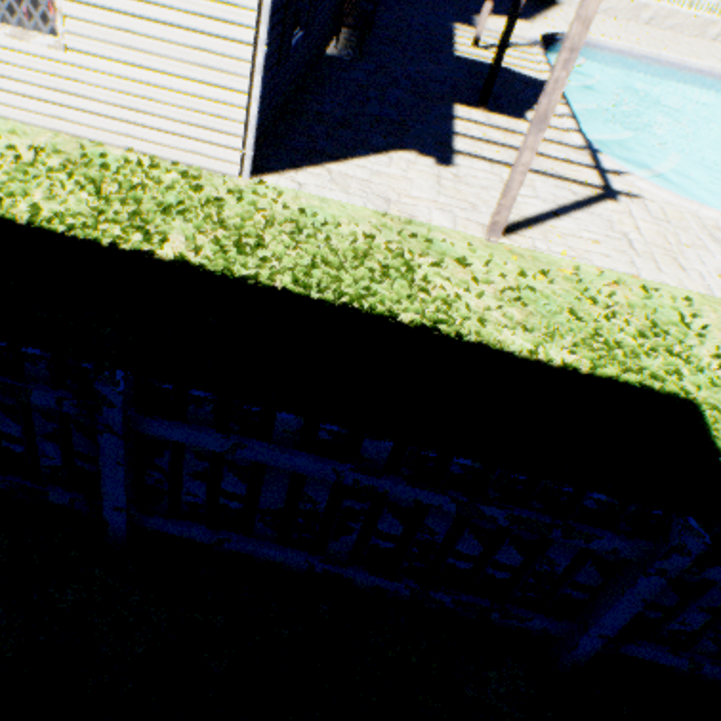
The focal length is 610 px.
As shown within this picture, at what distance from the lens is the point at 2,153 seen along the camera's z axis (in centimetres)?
629

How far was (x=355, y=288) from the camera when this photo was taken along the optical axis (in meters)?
5.80

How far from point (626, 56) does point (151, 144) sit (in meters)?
17.7

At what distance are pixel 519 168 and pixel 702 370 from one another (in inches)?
110

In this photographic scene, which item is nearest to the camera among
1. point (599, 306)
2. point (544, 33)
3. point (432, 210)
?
point (599, 306)

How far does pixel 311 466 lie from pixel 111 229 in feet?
13.0

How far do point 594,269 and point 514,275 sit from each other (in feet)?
4.06

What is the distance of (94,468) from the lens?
10.5 ft

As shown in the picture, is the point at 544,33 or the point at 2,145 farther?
the point at 544,33

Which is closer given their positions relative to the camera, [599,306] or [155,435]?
[155,435]

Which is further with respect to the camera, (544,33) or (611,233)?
(544,33)

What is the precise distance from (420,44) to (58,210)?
10916 millimetres

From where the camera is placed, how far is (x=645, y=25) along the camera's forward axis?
22843 mm

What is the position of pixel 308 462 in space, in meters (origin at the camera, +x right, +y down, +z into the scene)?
(-0.26, 0.47, 2.88)

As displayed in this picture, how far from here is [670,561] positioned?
293 cm

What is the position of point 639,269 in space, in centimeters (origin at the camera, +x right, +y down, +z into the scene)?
(335, -113, 764)

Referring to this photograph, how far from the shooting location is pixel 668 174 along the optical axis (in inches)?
727

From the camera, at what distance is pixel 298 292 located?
5550 mm

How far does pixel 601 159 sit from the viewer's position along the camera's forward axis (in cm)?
1032

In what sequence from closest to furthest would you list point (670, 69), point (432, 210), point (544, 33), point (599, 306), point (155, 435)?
point (155, 435)
point (599, 306)
point (432, 210)
point (544, 33)
point (670, 69)

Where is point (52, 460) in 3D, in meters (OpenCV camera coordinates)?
(-1.67, 0.53, 3.20)

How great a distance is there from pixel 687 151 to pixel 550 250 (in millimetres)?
16608

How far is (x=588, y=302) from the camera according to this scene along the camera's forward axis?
689 centimetres
